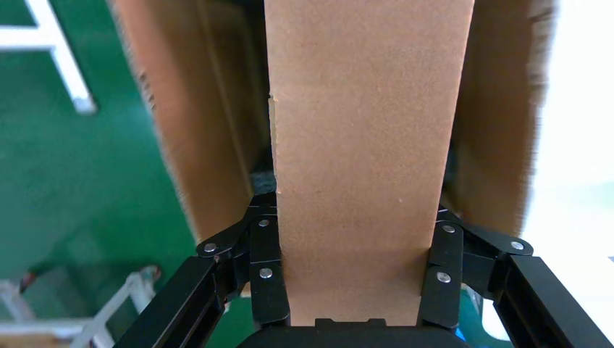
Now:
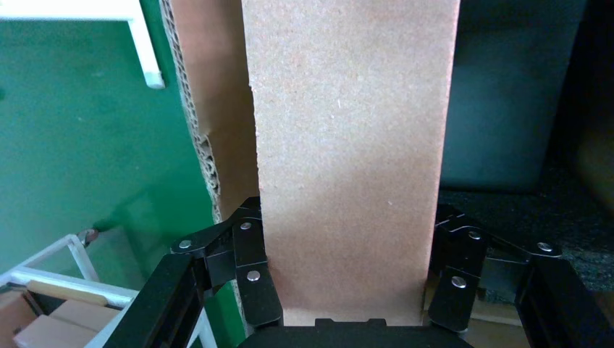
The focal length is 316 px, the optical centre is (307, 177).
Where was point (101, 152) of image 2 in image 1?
[31, 189]
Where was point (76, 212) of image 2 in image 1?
[5, 260]
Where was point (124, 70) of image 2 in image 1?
[50, 101]
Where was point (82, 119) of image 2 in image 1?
[5, 156]
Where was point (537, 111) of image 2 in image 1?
hidden
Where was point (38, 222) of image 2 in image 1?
out of view
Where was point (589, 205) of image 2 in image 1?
hidden
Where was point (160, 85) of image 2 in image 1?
[91, 110]
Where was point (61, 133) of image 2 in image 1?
out of view
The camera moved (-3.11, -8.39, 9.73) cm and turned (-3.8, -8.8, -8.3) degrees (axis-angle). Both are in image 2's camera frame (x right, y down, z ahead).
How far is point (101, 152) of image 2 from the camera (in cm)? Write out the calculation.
Same point in image 1: (31, 189)
Lens distortion: small
Corrected for the turn = (31, 189) rotated by (3.8, 8.8, 8.3) degrees = (109, 135)
Parallax in y = 135 - 152 = -17 px
Pixels from centre = 135 - 177 = -42 px
Depth = (focal length * move down - pixels from centre * move ahead) / parallax = (316 * (-8.39) - (-42) * 9.73) / (-17) = (-2651.24 - (-408.66)) / (-17) = -2242.58 / (-17) = 131.9 cm
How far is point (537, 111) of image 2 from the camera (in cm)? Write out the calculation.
Same point in image 1: hidden, so can't triangulate
Depth ~ 30.1 cm
